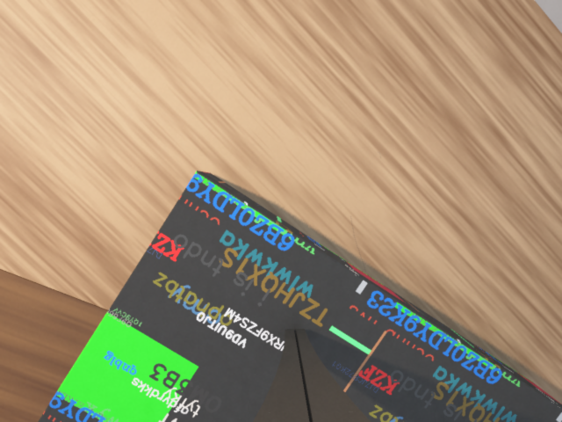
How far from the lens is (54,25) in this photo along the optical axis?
18.5cm

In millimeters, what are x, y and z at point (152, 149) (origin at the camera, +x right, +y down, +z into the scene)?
(-77, -37, 192)

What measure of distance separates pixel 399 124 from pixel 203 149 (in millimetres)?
120

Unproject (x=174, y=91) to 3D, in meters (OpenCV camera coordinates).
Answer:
(-0.063, -0.070, 0.190)

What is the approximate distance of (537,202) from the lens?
20.2 cm

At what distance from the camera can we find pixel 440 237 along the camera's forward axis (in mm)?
202

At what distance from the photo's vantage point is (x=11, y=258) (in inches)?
7.69

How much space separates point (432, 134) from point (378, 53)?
5.9 cm

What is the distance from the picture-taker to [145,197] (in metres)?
0.19

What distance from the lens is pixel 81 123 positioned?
0.19m

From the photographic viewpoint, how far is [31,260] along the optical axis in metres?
0.20

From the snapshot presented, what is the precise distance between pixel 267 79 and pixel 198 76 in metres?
0.04

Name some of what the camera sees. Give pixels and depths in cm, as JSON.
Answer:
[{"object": "box", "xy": [237, 317], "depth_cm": 16.3}]

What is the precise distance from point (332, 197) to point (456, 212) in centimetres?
7.8

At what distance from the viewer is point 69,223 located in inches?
7.66
